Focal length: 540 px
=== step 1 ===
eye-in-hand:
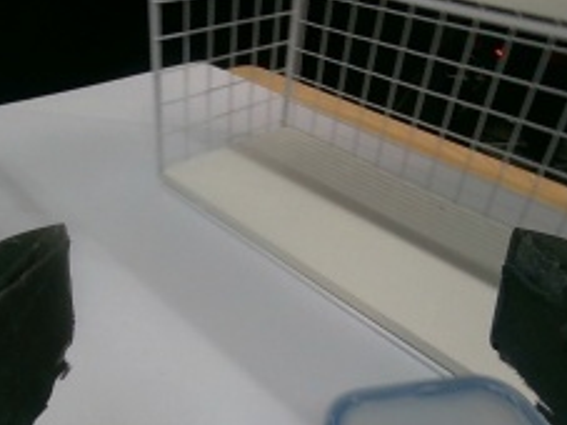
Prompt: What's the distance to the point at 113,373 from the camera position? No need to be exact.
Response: roughly 29 centimetres

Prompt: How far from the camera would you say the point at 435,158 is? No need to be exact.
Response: roughly 52 centimetres

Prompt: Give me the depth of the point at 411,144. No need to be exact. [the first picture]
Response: roughly 55 centimetres

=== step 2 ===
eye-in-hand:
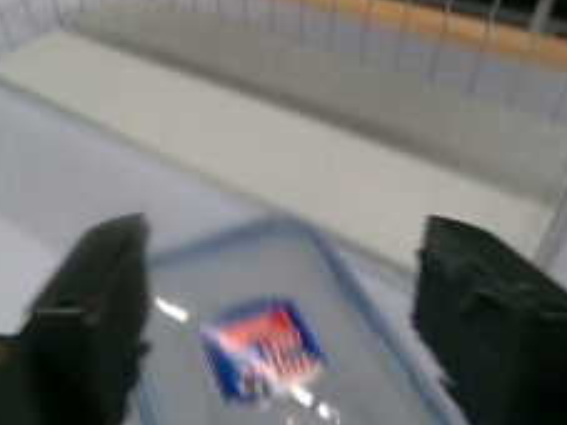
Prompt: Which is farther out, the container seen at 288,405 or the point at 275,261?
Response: the point at 275,261

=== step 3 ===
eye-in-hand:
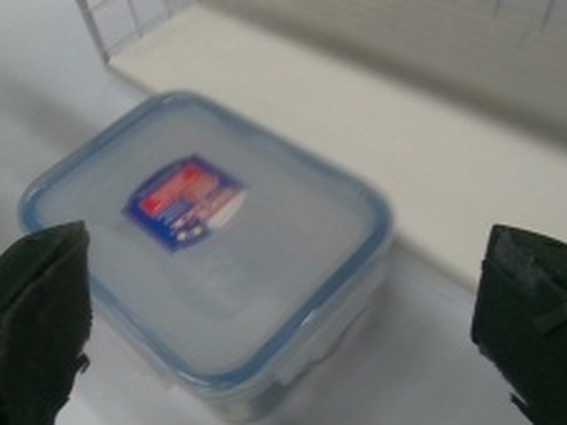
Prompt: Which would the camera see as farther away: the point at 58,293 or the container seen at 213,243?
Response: the container seen at 213,243

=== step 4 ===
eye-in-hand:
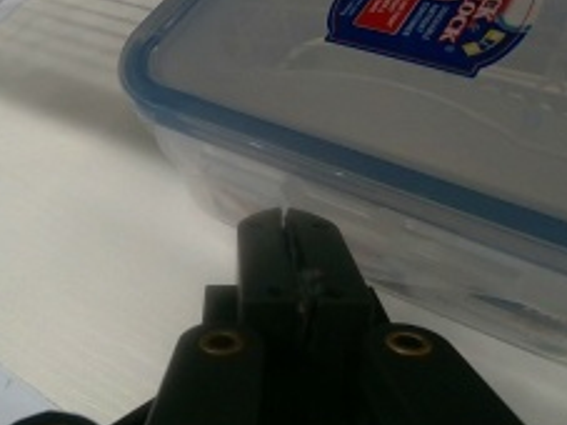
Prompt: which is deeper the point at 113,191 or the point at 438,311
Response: the point at 113,191

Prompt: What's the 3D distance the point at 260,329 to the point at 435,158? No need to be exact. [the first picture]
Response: roughly 27 centimetres

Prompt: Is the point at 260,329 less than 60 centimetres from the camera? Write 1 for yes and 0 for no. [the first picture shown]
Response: 1

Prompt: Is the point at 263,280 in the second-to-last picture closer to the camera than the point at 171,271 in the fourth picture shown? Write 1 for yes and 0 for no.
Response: 0

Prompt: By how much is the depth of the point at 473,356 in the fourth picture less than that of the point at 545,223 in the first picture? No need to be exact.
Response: 34 centimetres

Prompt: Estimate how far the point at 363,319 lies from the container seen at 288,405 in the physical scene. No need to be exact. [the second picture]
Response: roughly 4 centimetres

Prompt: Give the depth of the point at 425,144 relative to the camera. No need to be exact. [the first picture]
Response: roughly 56 centimetres

